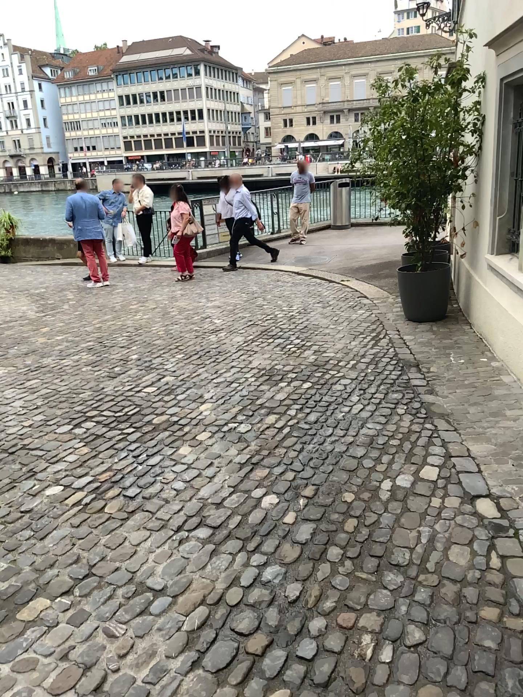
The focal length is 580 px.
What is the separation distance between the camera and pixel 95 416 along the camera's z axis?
157 inches

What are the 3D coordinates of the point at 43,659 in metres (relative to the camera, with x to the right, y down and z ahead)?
(-0.74, 1.09, 1.98)

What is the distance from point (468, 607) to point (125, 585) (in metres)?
1.32

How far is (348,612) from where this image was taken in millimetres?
2127

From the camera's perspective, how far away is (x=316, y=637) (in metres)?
2.03

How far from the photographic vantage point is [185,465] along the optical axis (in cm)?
327

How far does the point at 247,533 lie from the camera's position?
8.62 ft

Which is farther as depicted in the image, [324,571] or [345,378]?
[345,378]

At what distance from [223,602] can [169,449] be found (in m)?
1.37

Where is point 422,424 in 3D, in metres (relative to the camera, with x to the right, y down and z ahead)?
(1.02, 0.53, 3.66)

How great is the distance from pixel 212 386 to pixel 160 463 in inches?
46.8

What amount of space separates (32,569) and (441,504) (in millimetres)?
1873

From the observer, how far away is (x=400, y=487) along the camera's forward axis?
2.95 metres

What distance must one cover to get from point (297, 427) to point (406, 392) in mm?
979

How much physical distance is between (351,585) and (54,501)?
1.58 metres

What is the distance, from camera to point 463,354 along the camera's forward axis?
4906 mm

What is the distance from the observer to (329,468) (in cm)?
318

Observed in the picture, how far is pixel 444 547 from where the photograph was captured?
2.47m

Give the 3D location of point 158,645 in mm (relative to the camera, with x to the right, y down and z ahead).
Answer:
(-356, 1061, 2018)
